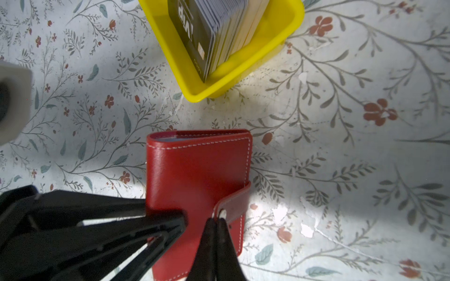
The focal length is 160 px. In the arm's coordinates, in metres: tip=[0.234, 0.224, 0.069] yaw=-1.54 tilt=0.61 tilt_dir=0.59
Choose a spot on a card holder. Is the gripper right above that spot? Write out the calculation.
Card holder: pixel (194, 168)
Going straight down, the gripper lands at: (229, 213)
Gap right in the image ~ -0.014 m
Gap up in the image ~ 0.033 m
Image right, in the arm's axes = (cos(yaw), sin(yaw)) = (cos(-1.54), sin(-1.54)) = (0.031, -1.000)
Image up, in the arm's axes = (-sin(yaw), cos(yaw)) = (1.000, 0.031)
Move = gap right * image right + gap up * image up = -0.014 * (0.031, -1.000) + 0.033 * (1.000, 0.031) = (0.033, 0.015) m
New position = tip + move = (0.234, 0.224) + (0.033, 0.015) = (0.267, 0.239) m
Distance to move = sqrt(0.033**2 + 0.015**2) = 0.036 m
Lined up (within 0.02 m)? 0.036 >= 0.02, so no
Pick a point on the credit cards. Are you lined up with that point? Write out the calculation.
Credit cards: pixel (214, 29)
Going straight down, the gripper lands at: (229, 213)
Gap right in the image ~ -0.007 m
Gap up in the image ~ 0.121 m
Image right, in the arm's axes = (cos(yaw), sin(yaw)) = (cos(-1.54), sin(-1.54)) = (0.031, -1.000)
Image up, in the arm's axes = (-sin(yaw), cos(yaw)) = (1.000, 0.031)
Move = gap right * image right + gap up * image up = -0.007 * (0.031, -1.000) + 0.121 * (1.000, 0.031) = (0.121, 0.011) m
New position = tip + move = (0.234, 0.224) + (0.121, 0.011) = (0.355, 0.235) m
Distance to move = sqrt(0.121**2 + 0.011**2) = 0.121 m
Lined up (within 0.02 m)? 0.121 >= 0.02, so no
